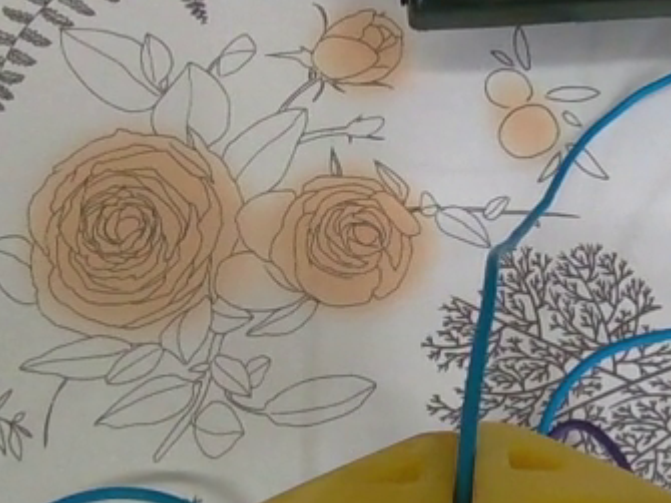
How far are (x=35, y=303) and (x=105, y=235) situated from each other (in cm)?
1.7

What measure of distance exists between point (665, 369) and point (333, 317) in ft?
0.211

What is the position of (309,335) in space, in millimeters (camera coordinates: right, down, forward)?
(-4, 16, 151)

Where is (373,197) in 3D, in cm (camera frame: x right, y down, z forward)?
(0.8, -1.1, 15.5)

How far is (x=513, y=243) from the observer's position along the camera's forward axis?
0.492 ft

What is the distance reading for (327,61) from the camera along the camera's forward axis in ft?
0.525

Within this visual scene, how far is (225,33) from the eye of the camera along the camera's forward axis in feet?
0.534

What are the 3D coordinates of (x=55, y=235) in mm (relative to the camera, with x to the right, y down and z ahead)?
(-53, -3, 158)

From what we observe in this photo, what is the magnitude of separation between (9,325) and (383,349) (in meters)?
0.070

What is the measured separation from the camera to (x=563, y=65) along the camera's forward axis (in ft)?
0.513

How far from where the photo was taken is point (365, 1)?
0.162 meters

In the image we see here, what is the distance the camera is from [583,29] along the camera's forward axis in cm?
15.8

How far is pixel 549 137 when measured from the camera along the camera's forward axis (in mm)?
154

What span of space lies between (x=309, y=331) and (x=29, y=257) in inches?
2.17

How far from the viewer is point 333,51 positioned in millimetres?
160

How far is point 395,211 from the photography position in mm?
154
